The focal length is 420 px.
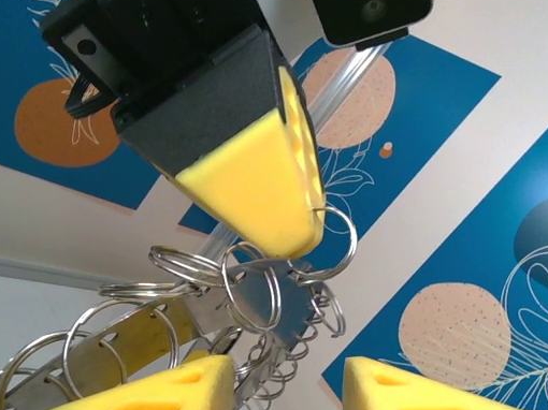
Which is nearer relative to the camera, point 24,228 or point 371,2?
point 371,2

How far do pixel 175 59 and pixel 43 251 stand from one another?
30.09 inches

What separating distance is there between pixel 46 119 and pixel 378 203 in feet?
1.907

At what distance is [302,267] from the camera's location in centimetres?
13.0

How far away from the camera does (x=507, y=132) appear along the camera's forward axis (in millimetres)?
698

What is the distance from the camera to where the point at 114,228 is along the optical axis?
84.4 cm

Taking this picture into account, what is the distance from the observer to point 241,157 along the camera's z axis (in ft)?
0.386

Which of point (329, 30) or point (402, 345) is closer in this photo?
point (329, 30)

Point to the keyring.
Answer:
(163, 315)

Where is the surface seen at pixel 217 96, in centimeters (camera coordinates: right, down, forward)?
(-1.7, -3.3, 13.1)

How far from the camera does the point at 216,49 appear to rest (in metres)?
0.148

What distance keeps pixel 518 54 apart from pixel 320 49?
356 millimetres

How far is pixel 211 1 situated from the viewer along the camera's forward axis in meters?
0.138

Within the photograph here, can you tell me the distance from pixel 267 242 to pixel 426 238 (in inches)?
26.17

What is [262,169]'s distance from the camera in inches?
4.67

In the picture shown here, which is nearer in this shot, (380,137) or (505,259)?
(505,259)

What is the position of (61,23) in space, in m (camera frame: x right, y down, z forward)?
(-0.067, -0.057, 0.136)

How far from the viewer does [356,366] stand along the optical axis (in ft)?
0.269
